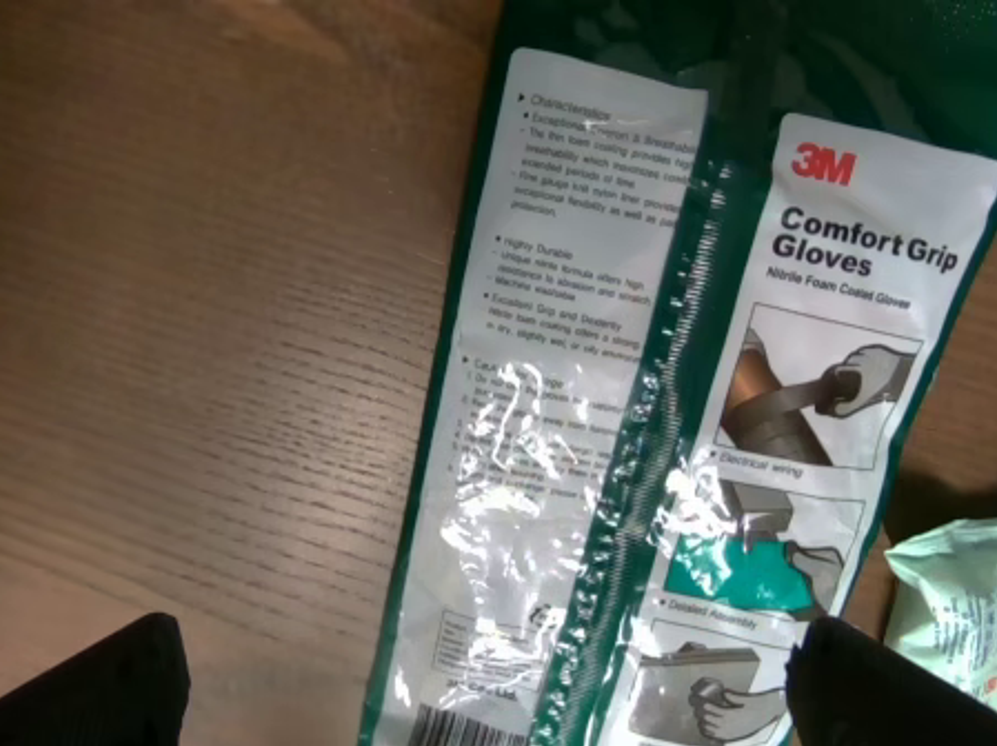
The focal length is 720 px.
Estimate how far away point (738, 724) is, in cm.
21.7
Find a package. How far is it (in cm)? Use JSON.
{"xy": [751, 156], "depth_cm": 17.7}
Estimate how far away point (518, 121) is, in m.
0.182
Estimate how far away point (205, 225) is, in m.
0.201
